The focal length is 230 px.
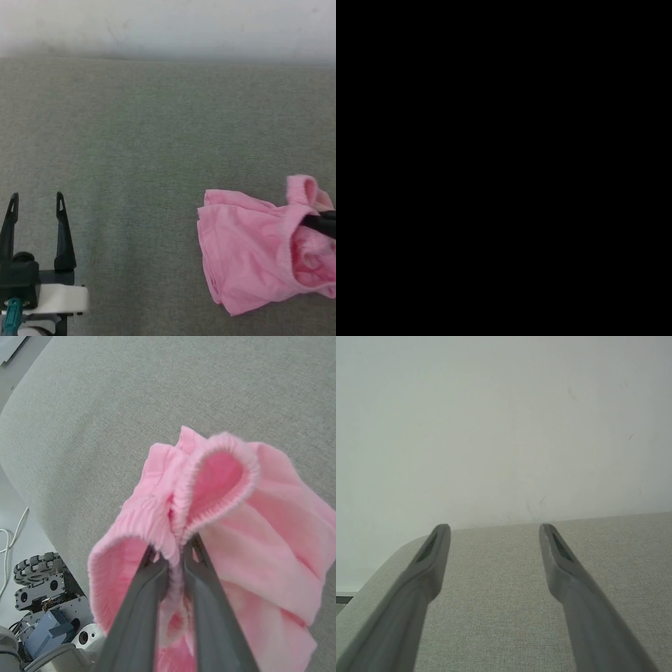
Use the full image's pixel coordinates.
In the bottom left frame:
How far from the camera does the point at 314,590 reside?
0.466ft

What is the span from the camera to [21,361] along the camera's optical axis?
44.38 inches

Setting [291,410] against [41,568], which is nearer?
[291,410]

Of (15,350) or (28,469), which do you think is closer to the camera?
(28,469)

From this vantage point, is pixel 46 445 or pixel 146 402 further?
pixel 46 445

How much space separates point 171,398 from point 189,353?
6.8cm

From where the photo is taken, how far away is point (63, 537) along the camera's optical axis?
0.318 meters

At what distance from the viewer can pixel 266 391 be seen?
0.227 meters

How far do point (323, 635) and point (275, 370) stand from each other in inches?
9.73

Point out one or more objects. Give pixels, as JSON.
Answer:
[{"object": "white cable", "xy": [1, 541]}, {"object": "shorts", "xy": [280, 532]}, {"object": "ruffled elastic waistband", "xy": [250, 472]}]

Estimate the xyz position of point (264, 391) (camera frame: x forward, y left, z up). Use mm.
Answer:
(227, -99, 114)

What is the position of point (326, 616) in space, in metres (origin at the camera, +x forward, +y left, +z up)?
(0.166, -0.120, -0.085)

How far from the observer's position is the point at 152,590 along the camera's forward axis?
69 millimetres

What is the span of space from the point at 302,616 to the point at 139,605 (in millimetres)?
126

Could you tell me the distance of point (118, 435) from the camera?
0.956 feet

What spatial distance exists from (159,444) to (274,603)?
0.179m

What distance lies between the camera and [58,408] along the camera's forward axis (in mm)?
366

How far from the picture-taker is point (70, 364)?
38.4cm
